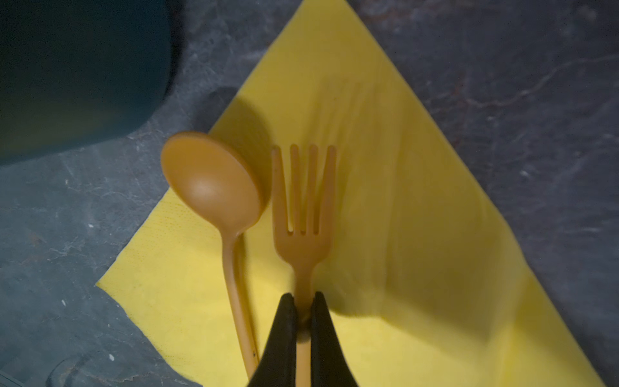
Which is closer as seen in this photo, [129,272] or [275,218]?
[275,218]

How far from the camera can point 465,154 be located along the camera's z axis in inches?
2.67

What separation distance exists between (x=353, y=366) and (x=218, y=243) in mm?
87

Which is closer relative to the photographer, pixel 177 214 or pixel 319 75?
pixel 319 75

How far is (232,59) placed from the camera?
7.9cm

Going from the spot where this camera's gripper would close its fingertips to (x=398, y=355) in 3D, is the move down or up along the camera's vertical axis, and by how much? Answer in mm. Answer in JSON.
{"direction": "down", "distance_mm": 20}

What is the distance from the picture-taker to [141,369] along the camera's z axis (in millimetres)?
180

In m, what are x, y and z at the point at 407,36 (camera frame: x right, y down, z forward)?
(0.030, -0.040, 0.063)

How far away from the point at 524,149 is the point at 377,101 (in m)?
0.044

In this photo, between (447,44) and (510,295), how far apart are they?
80mm

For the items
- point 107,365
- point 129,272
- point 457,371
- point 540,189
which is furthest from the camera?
point 107,365

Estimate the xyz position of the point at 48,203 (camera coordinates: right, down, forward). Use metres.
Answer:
(-0.170, 0.012, 0.144)

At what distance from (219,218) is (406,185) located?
0.074 meters

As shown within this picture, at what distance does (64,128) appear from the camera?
0.057 m

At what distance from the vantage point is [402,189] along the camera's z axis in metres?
0.074

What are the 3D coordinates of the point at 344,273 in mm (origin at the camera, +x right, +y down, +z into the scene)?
(17, 35, 91)

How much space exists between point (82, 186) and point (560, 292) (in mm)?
226

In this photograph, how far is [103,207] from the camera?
0.419 ft

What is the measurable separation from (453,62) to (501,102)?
17mm

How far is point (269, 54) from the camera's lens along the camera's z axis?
7.4cm

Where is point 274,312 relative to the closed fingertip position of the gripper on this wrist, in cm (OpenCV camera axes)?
(-1.4, 1.0, 1.6)

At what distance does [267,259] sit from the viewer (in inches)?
3.99

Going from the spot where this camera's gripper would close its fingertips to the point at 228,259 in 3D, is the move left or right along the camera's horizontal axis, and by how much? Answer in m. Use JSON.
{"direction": "left", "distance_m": 0.034}

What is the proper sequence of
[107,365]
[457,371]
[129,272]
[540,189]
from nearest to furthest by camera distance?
1. [540,189]
2. [457,371]
3. [129,272]
4. [107,365]

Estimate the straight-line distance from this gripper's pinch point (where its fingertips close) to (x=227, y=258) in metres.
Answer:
0.040

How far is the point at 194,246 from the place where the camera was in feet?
0.370

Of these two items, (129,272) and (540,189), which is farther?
(129,272)
